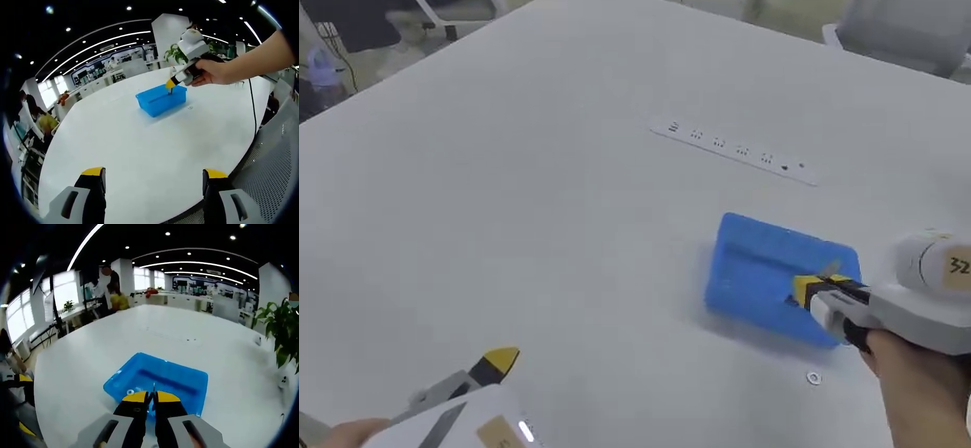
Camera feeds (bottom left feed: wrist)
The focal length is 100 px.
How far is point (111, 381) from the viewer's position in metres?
0.165

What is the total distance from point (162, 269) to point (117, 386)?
21.967 ft

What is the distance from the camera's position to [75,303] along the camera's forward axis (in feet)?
9.696

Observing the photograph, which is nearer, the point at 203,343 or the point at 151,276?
the point at 203,343

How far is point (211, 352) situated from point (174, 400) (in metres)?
0.298

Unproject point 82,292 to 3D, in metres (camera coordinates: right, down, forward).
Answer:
(-1.196, -0.886, 1.256)

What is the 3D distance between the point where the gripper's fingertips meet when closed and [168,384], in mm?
96

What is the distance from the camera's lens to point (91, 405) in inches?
6.19

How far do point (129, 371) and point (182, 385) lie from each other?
0.124 m

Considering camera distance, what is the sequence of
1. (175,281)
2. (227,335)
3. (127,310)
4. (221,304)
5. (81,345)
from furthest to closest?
1. (175,281)
2. (221,304)
3. (127,310)
4. (227,335)
5. (81,345)

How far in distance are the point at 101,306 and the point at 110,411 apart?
2.482 m

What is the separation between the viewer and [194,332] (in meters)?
0.439

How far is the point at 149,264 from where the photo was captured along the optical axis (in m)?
3.994

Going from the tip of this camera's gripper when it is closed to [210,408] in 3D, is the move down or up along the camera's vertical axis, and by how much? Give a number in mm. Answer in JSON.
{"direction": "down", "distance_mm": 74}

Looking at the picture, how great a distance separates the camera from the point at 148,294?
2.750 meters

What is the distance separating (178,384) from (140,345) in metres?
0.199

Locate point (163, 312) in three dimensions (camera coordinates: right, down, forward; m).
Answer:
(0.101, -0.248, 0.762)

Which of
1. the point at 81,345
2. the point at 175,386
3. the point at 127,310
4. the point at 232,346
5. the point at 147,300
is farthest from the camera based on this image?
the point at 147,300

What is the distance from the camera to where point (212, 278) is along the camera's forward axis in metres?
3.761

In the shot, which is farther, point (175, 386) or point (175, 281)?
point (175, 281)

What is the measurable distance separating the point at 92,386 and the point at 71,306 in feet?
10.293

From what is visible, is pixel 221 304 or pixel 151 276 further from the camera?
pixel 151 276

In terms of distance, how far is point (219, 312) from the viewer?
1111 millimetres

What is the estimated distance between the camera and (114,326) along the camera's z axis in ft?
1.785

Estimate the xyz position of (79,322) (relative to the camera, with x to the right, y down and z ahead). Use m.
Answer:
(-1.974, -0.574, 2.187)

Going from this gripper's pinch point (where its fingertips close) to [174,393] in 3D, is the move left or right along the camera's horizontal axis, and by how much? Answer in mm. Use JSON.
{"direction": "right", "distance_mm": 47}

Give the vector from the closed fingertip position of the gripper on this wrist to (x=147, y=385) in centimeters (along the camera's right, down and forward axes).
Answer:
(-1.3, 3.5, 8.5)
